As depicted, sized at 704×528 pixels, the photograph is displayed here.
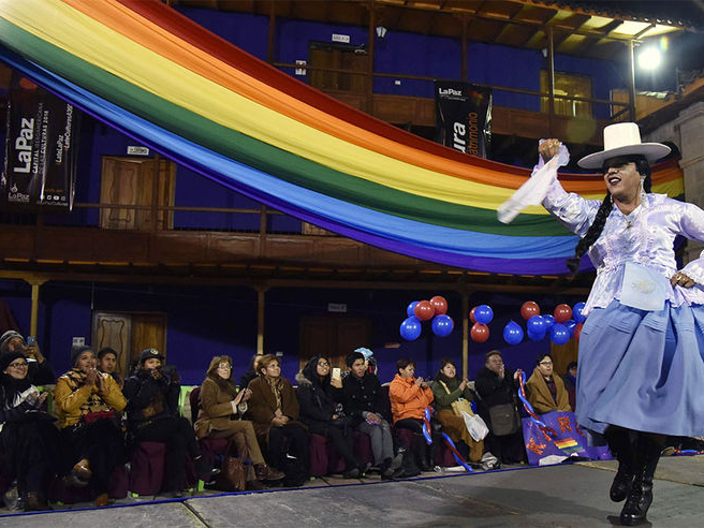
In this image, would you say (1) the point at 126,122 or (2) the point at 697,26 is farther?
(2) the point at 697,26

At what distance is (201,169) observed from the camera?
3.37m

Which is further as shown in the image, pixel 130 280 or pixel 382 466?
pixel 130 280

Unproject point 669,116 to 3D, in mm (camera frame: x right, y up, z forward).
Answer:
(5716, 2660, 11822)

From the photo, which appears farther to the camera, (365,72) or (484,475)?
(365,72)

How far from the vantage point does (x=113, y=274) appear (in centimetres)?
1226

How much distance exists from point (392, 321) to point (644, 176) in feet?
36.5

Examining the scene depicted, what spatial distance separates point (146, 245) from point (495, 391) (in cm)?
715

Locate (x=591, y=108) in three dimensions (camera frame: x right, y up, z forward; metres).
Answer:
(5.43, 3.51, 14.91)

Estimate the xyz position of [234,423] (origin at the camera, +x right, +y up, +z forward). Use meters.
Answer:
(-1.02, -1.38, 5.80)

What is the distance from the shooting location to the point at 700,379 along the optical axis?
246 cm

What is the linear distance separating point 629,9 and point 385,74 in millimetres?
5064

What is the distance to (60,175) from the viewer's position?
11.9 m

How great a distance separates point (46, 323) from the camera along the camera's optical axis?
13.0m

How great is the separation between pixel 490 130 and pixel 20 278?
29.5 ft

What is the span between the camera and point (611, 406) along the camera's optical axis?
245cm

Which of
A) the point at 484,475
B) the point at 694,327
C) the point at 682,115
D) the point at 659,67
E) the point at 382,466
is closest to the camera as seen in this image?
the point at 694,327

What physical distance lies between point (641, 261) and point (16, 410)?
426cm

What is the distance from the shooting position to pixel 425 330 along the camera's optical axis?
1367 centimetres

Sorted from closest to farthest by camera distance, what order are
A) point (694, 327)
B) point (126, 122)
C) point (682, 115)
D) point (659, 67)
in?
1. point (694, 327)
2. point (126, 122)
3. point (682, 115)
4. point (659, 67)

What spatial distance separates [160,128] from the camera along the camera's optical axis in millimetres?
3192

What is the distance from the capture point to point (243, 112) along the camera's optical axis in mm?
3331

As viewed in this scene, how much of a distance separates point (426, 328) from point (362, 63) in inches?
225
